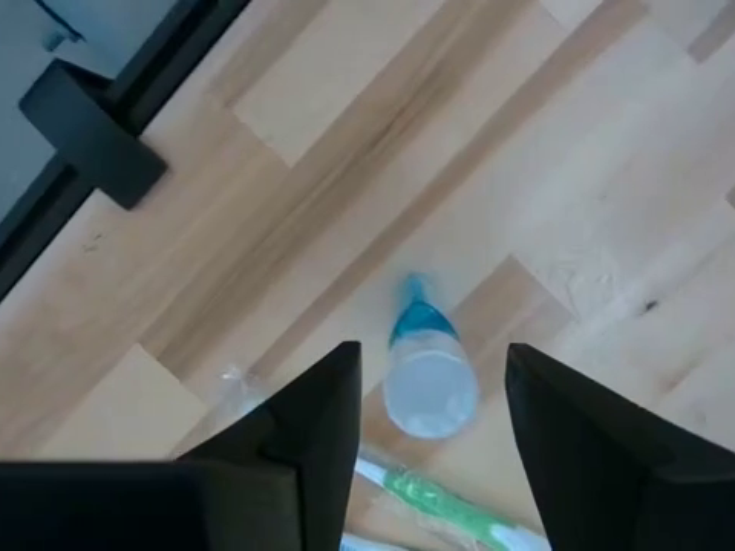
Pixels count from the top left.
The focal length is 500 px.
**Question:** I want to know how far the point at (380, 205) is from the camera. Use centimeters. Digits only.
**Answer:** 20.0

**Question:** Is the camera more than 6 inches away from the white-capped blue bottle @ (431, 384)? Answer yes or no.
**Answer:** no

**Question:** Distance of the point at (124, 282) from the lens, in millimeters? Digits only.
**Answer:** 214

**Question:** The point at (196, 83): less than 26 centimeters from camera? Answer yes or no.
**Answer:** yes

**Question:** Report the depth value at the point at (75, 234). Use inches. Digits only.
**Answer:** 8.4

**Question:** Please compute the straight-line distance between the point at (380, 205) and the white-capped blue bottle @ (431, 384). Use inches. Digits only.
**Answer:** 3.9

